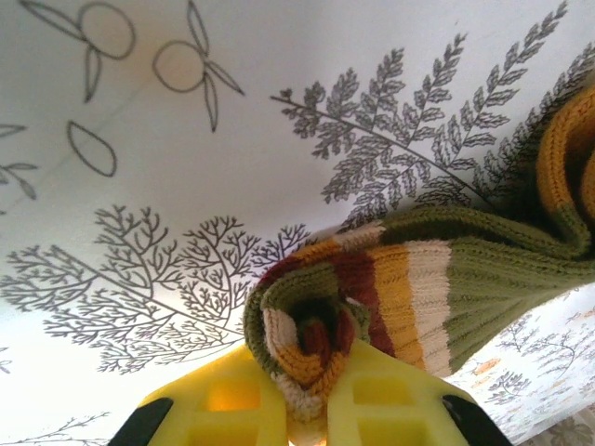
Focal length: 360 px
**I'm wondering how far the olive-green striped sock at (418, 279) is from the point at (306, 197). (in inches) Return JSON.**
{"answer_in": 1.5}

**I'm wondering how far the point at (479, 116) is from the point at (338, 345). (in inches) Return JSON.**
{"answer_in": 2.2}

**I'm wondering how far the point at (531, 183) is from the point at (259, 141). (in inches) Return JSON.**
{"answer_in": 3.1}

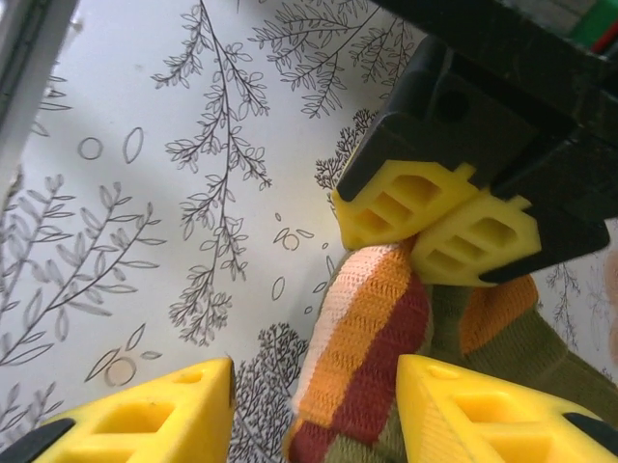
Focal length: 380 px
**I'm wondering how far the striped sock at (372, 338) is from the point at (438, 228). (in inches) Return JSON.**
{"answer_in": 1.3}

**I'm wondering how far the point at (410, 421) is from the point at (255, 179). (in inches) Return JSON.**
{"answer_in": 3.4}

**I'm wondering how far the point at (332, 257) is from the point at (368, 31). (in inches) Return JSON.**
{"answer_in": 4.0}

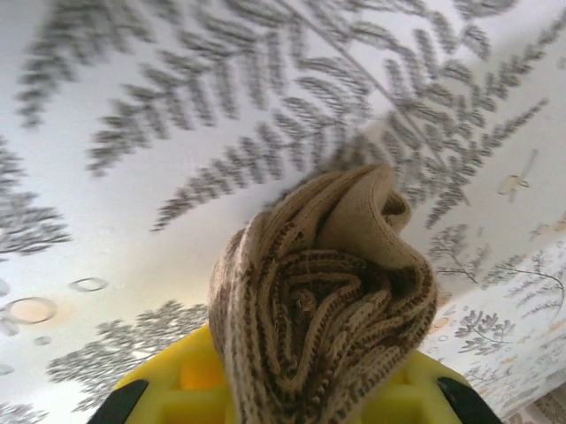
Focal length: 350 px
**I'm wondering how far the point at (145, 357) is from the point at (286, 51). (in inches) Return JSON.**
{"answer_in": 3.7}

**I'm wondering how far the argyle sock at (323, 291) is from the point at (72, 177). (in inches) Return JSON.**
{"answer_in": 2.3}

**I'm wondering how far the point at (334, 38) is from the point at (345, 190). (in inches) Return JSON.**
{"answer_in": 1.3}

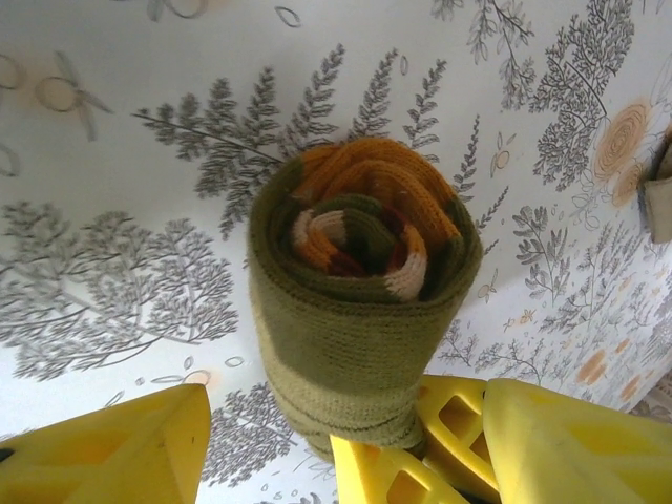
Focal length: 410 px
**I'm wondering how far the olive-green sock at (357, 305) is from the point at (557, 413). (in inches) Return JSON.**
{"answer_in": 1.7}

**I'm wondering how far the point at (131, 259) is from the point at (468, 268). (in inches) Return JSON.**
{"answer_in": 3.4}

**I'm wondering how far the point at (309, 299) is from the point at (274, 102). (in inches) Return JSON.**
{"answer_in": 2.1}

